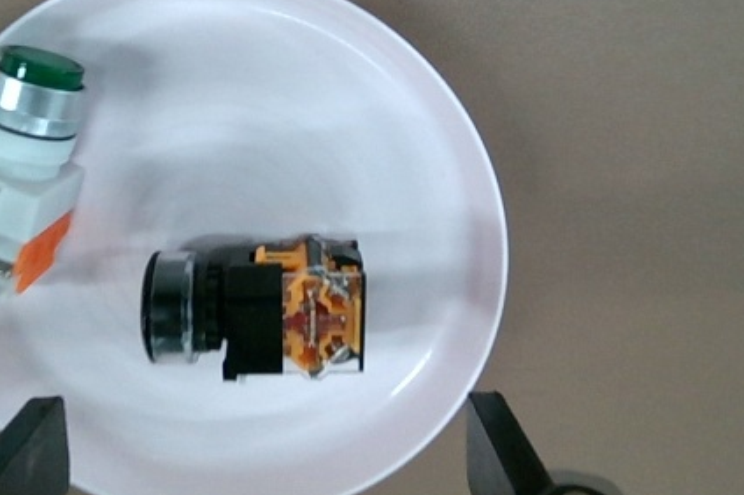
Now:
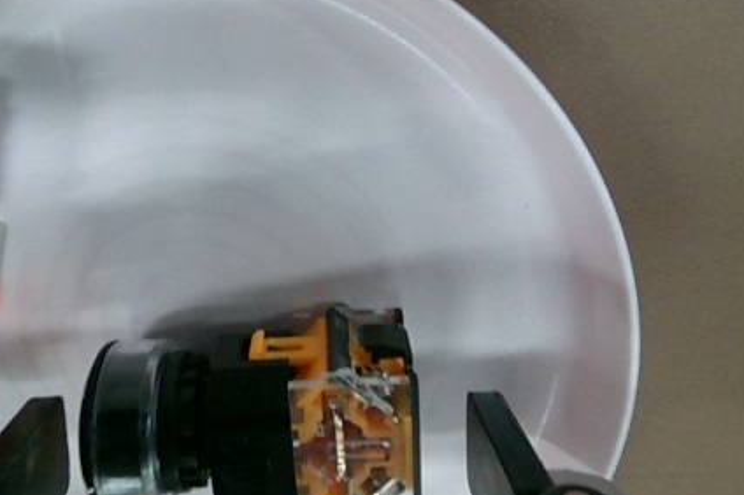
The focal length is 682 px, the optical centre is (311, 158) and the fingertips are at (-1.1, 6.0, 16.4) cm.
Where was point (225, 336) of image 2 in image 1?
[236, 251]
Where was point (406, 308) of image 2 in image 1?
[359, 239]
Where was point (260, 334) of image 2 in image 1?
[262, 248]
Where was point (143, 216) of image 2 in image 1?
[183, 168]
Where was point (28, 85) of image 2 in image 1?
[113, 72]
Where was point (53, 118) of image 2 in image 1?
[126, 96]
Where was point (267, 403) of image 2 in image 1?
[268, 286]
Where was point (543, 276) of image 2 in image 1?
[450, 220]
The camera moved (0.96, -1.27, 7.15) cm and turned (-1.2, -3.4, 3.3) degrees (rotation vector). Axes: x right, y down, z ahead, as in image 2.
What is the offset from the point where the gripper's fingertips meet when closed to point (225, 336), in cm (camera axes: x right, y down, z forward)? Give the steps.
Same point in image 1: (236, 251)
Lens distortion: small
With the camera's turn undone = (236, 251) rotated by (1.2, 3.4, -3.3) degrees = (282, 239)
Disparity in y = 239 − 336 = -97 px
Pixels from centre = 239 − 158 = 81 px
Depth = (focal length × move down − pixels from centre × move ahead) / disparity = (682 × (-1.27) − 81 × 7.15) / (-97) = (-866.14 − 579.15) / (-97) = -1445.29 / (-97) = 14.9 cm
Right of the camera = (x − centre x) × depth / focal length = (225 − 311) × 14.9 / 682 = -1.9 cm
Down from the camera = (y − centre y) × depth / focal length = (336 − 158) × 14.9 / 682 = 3.9 cm
Offset = (right, down, depth) − fingertips = (-1.9, 3.9, 14.9) − (-1.1, 6.0, 16.4) = (-0.8, -2.1, -1.5) cm
Between the fingers? no
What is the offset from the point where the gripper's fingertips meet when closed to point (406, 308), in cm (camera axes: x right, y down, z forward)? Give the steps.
Same point in image 1: (359, 239)
Lens distortion: small
With the camera's turn undone = (359, 239) rotated by (1.2, 3.4, -3.3) degrees = (404, 221)
Disparity in y = 221 − 308 = -87 px
Pixels from centre = 221 − 158 = 63 px
Depth = (focal length × move down − pixels from centre × move ahead) / disparity = (682 × (-1.27) − 63 × 7.15) / (-87) = (-866.14 − 450.45) / (-87) = -1316.59 / (-87) = 15.1 cm
Right of the camera = (x − centre x) × depth / focal length = (406 − 311) × 15.1 / 682 = 2.1 cm
Down from the camera = (y − centre y) × depth / focal length = (308 − 158) × 15.1 / 682 = 3.3 cm
Offset = (right, down, depth) − fingertips = (2.1, 3.3, 15.1) − (-1.1, 6.0, 16.4) = (3.2, -2.7, -1.3) cm
Between the fingers? no
